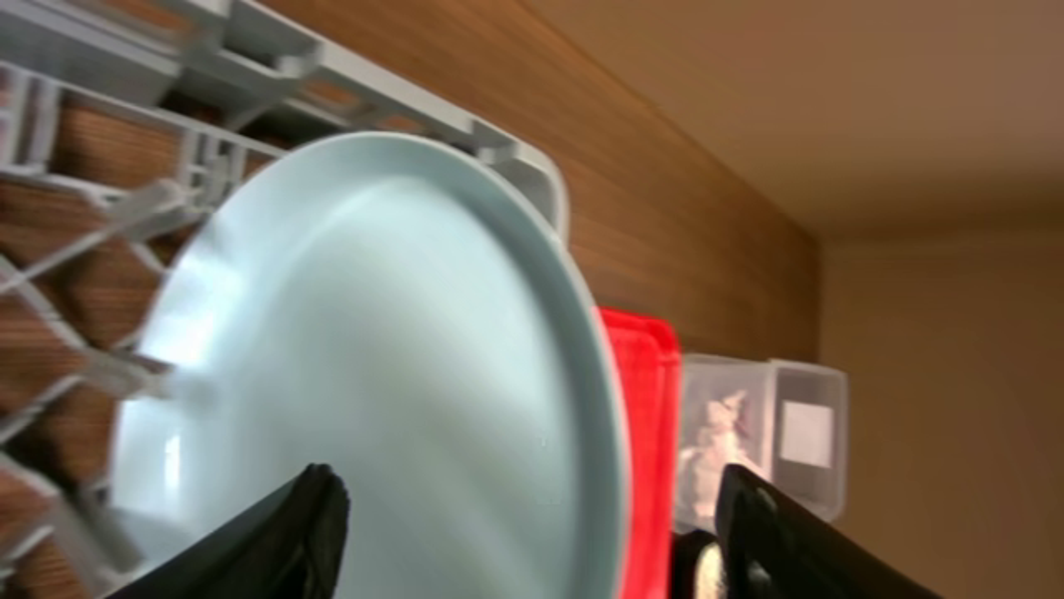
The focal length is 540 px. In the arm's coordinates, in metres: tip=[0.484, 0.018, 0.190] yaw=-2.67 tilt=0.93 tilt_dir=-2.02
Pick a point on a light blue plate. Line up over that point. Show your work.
Light blue plate: at (383, 366)
Where the gripper would land: (243, 407)
Gap right in the picture ~ 0.016 m
Gap up in the picture ~ 0.016 m
Picture right, in the arm's axes = (cos(yaw), sin(yaw)) = (cos(-2.67), sin(-2.67)) = (-0.891, -0.454)
Picture up, in the arm's axes = (-sin(yaw), cos(yaw)) = (0.454, -0.891)
Move = gap right * picture right + gap up * picture up = 0.016 * (-0.891, -0.454) + 0.016 * (0.454, -0.891) = (-0.007, -0.022) m
Target = tip + move = (0.484, 0.018) + (-0.007, -0.022) = (0.477, -0.004) m
Distance to move = sqrt((-0.007)**2 + (-0.022)**2) = 0.023 m
Lined up to begin with (within 0.02 m)? 0.023 >= 0.02, so no
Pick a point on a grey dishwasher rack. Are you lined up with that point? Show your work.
Grey dishwasher rack: at (250, 84)
Where the gripper would land: (243, 407)
Gap right in the picture ~ -0.002 m
Gap up in the picture ~ 0.115 m
Picture right, in the arm's axes = (cos(yaw), sin(yaw)) = (cos(-2.67), sin(-2.67)) = (-0.891, -0.454)
Picture up, in the arm's axes = (-sin(yaw), cos(yaw)) = (0.454, -0.891)
Move = gap right * picture right + gap up * picture up = -0.002 * (-0.891, -0.454) + 0.115 * (0.454, -0.891) = (0.054, -0.102) m
Target = tip + move = (0.484, 0.018) + (0.054, -0.102) = (0.538, -0.084) m
Distance to move = sqrt(0.054**2 + (-0.102)**2) = 0.115 m
Lined up (within 0.02 m)? 0.115 >= 0.02, so no
